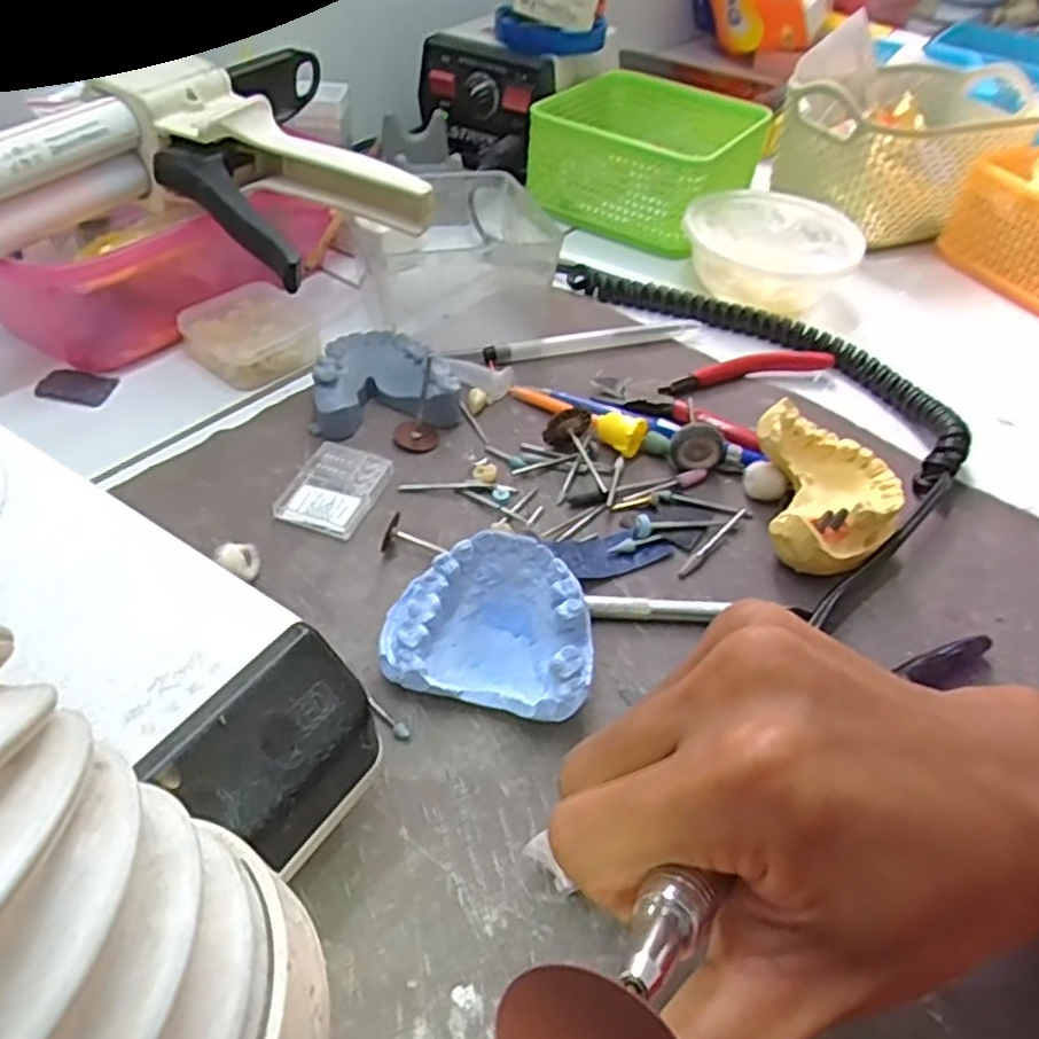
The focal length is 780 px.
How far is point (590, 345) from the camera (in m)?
0.420
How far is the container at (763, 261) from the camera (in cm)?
47.1
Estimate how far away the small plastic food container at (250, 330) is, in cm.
39.8
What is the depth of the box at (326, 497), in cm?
32.9
